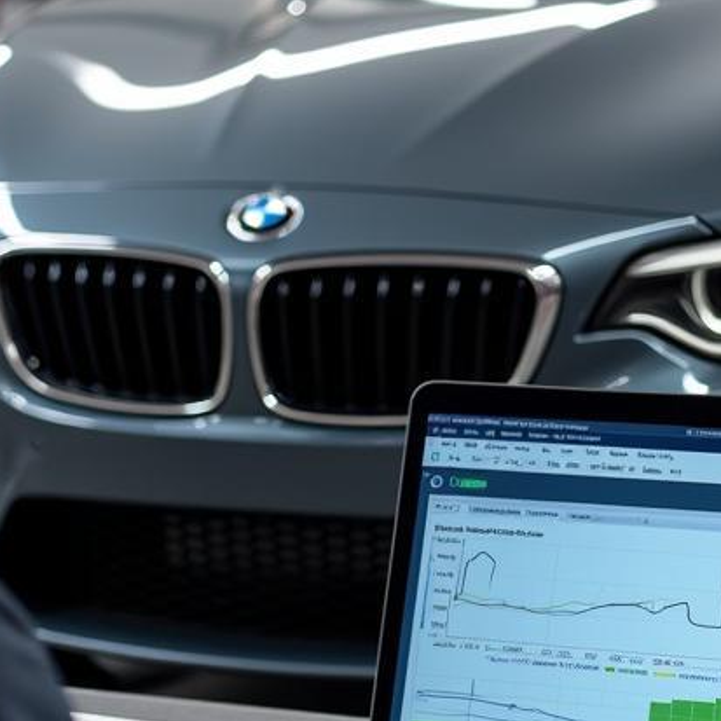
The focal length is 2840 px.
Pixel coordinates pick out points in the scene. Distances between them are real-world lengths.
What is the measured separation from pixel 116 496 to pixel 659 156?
0.74 meters

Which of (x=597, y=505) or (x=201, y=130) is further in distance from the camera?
(x=201, y=130)

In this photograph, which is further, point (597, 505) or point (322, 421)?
point (322, 421)

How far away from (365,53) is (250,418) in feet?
1.84

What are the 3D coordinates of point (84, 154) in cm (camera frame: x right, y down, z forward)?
(-33, -25, 344)

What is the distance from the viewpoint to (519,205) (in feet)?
10.5

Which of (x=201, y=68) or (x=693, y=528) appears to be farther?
(x=201, y=68)

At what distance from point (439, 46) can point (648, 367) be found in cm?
64

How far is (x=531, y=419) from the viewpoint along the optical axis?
5.17 ft

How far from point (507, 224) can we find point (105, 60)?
0.76 m

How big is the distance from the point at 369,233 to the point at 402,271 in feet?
0.19

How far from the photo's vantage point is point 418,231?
10.5 ft

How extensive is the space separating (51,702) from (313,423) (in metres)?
2.40

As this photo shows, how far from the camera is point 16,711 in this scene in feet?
2.70

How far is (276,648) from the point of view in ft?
10.8

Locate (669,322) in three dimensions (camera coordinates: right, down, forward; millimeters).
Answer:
(341, -42, 3158)

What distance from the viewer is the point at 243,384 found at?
3268 millimetres

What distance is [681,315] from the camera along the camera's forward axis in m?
3.17

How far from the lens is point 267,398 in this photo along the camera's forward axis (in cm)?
326

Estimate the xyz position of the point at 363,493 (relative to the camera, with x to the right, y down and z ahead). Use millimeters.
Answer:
(4, 150, 3209)

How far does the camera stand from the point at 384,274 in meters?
3.22
